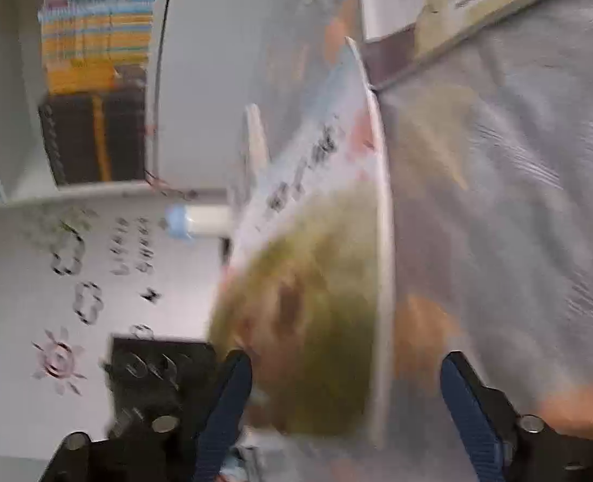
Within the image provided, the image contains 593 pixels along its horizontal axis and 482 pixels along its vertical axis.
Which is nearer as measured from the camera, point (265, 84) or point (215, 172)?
point (265, 84)

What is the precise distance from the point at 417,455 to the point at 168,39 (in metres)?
0.576

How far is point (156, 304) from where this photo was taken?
1.635 meters

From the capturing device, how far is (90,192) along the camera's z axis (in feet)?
2.131

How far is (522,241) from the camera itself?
0.080 meters

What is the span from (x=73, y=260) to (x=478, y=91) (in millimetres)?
2011

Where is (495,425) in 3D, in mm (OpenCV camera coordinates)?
(47, 45, 61)

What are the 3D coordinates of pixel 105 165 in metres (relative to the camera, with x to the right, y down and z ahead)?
(-0.408, -0.163, 0.607)

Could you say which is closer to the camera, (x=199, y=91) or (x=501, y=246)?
(x=501, y=246)

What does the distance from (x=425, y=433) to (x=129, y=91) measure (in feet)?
2.109

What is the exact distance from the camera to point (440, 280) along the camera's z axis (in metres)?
0.113

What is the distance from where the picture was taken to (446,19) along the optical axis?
92mm

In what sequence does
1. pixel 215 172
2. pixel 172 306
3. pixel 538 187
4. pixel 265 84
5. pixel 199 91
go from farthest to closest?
pixel 172 306 > pixel 215 172 > pixel 199 91 > pixel 265 84 > pixel 538 187

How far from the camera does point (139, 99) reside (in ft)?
1.714

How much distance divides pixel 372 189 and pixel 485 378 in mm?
96

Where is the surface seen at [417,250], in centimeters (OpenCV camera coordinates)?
(4.8, 0.3, 12.5)

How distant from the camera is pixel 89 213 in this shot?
176.2cm

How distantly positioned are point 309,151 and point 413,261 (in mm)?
125

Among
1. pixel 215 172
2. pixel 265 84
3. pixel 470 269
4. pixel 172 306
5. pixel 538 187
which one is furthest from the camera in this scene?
pixel 172 306

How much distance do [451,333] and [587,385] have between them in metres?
0.055

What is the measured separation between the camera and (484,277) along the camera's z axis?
0.094 metres

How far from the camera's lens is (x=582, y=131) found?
0.058 meters
